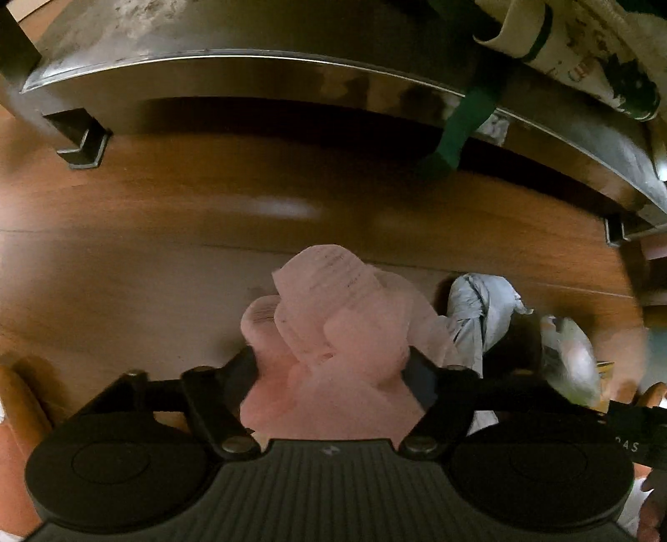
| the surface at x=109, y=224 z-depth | 191 millimeters |
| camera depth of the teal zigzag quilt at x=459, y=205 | Teal zigzag quilt not found |
